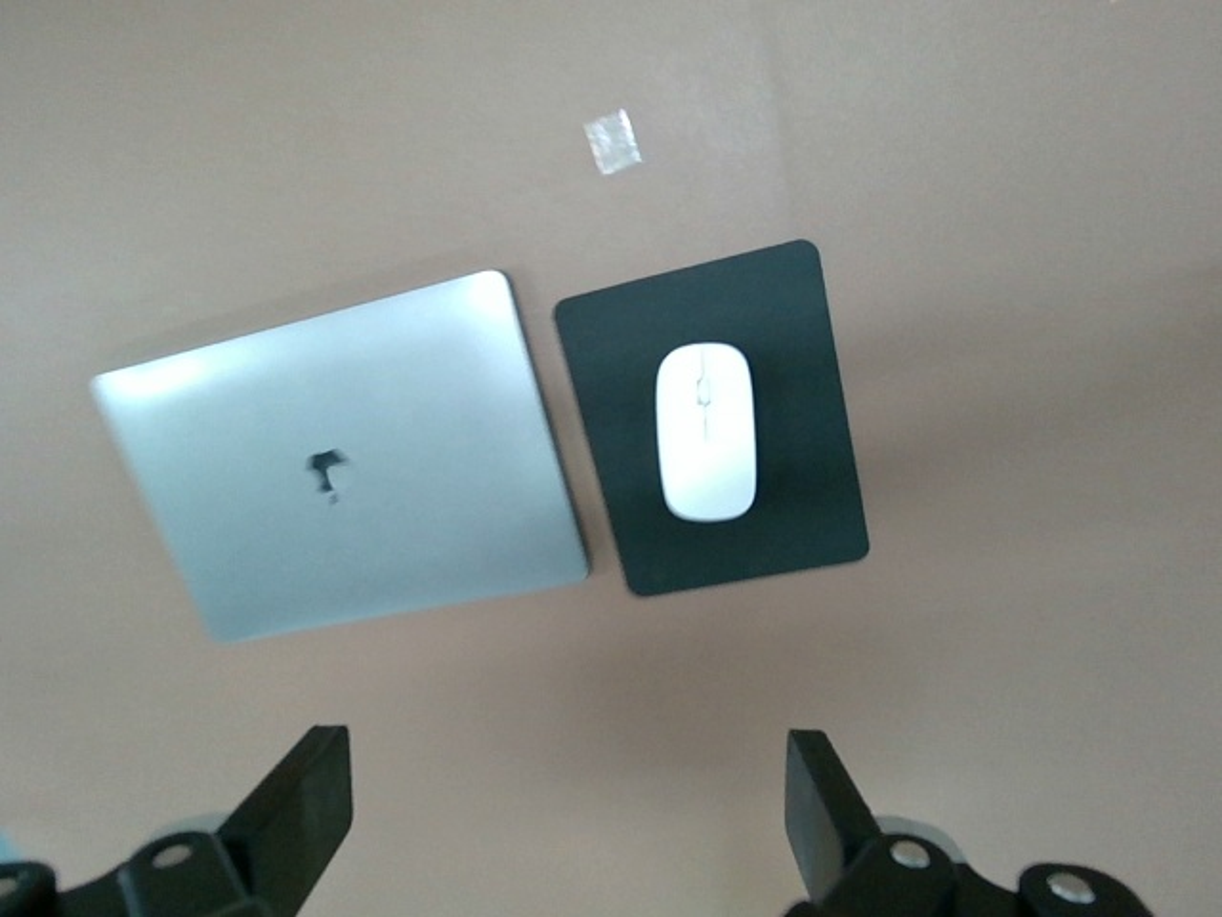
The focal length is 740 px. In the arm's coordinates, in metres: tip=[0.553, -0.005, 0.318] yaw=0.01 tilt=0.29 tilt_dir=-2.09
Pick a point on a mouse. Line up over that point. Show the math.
Mouse: at (707, 400)
Spot straight below the gripper: (673, 404)
Error right in the picture: about 0.021 m
Error up in the picture: about 0.004 m
Picture right, in the arm's axes = (cos(yaw), sin(yaw)) = (cos(0.01), sin(0.01)) = (1.000, 0.010)
Picture up, in the arm's axes = (-sin(yaw), cos(yaw)) = (-0.010, 1.000)
Move = error right * picture right + error up * picture up = 0.021 * (1.000, 0.010) + 0.004 * (-0.010, 1.000) = (0.021, 0.004) m
Goal = tip + move = (0.553, -0.005) + (0.021, 0.004) = (0.574, -0.001) m
Distance to move = sqrt(0.021^2 + 0.004^2) = 0.021 m
Lined up before moving (within 0.02 m)? 0.021 >= 0.02, so no
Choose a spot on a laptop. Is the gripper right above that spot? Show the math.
Laptop: at (350, 463)
Spot straight below the gripper: (673, 404)
Error right in the picture: about -0.215 m
Error up in the picture: about -0.045 m
Picture right, in the arm's axes = (cos(yaw), sin(yaw)) = (cos(0.01), sin(0.01)) = (1.000, 0.010)
Picture up, in the arm's axes = (-sin(yaw), cos(yaw)) = (-0.010, 1.000)
Move = error right * picture right + error up * picture up = -0.215 * (1.000, 0.010) + (-0.045) * (-0.010, 1.000) = (-0.215, -0.047) m
Goal = tip + move = (0.553, -0.005) + (-0.215, -0.047) = (0.338, -0.052) m
Distance to move = sqrt((-0.215)^2 + (-0.047)^2) = 0.220 m
Lined up (within 0.02 m)? 0.220 >= 0.02, so no
